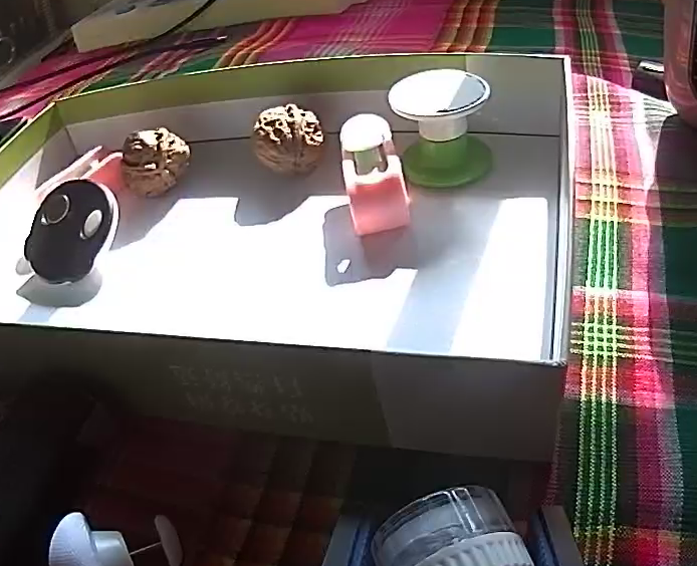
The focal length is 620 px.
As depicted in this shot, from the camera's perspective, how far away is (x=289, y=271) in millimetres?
197

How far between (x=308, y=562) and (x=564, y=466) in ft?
0.204

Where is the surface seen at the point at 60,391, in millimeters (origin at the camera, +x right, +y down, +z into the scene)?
(-78, 26, 152)

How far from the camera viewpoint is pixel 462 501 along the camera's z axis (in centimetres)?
10.3

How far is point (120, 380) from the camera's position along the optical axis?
152mm

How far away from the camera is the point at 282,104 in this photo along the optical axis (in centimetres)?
25.4

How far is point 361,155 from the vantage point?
20.1 cm

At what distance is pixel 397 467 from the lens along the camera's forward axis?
0.138m

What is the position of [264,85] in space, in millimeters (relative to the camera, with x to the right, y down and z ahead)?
(-37, -83, 250)

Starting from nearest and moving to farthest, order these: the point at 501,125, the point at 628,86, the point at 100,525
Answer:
the point at 100,525 < the point at 501,125 < the point at 628,86

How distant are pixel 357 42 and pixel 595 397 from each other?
0.274m

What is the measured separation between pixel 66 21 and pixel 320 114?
52.3cm

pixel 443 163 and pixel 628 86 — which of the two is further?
pixel 628 86

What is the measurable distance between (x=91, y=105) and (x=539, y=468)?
10.39 inches

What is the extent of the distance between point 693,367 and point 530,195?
84 millimetres

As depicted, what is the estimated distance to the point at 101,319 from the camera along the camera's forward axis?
0.654 feet

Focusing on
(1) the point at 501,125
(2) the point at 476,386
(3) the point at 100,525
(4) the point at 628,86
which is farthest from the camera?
(4) the point at 628,86

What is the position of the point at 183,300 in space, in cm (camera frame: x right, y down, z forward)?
(-5.4, 0.5, 19.7)

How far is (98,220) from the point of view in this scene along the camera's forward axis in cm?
21.3

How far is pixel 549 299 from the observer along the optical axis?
166mm

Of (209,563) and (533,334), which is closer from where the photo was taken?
(209,563)

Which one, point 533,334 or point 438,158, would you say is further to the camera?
point 438,158

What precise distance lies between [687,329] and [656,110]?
0.131m
